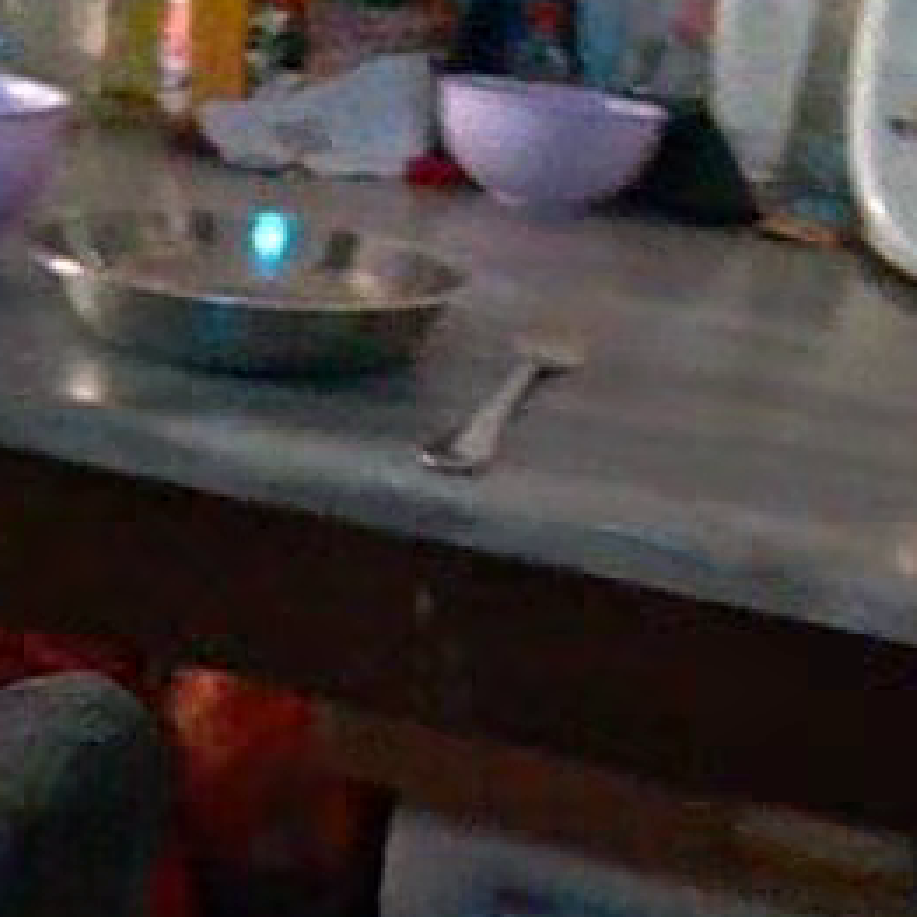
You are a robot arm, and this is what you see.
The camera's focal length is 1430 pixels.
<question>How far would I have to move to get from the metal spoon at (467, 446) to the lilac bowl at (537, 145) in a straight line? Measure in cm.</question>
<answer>Approx. 45.9 cm</answer>
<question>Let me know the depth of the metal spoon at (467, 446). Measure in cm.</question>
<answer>Approx. 44.0 cm</answer>
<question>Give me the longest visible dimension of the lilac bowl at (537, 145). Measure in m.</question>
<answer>Approx. 0.125 m</answer>
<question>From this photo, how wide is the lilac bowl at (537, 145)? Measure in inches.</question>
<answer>Approx. 2.8 in</answer>
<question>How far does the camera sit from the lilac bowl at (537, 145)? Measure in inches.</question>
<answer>Approx. 32.7 in</answer>
